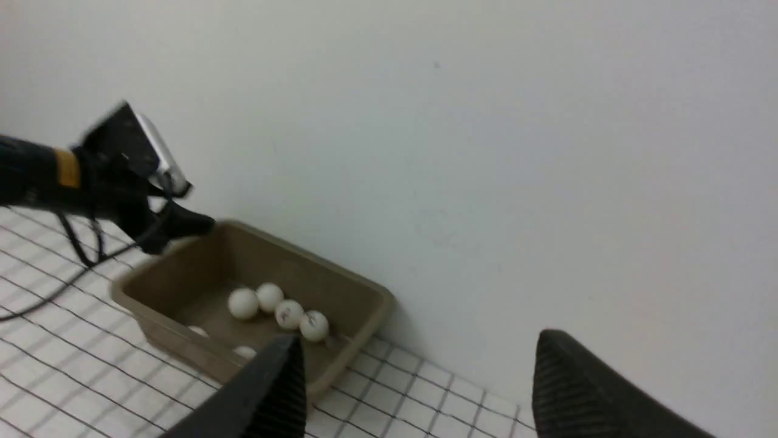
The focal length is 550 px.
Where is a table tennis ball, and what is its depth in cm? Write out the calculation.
Location: (290, 311)
Edge pixels: (282, 327), (294, 300)
Span in pixels = sqrt((294 - 282)^2 + (327 - 300)^2) = 30 px
Actual span: about 3.9 cm
Distance = focal length * actual span / span in pixels = 550 * 3.9 / 30 = 71.5 cm
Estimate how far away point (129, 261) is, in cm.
90.6
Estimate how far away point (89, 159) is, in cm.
48.5
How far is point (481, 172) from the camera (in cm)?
58.7
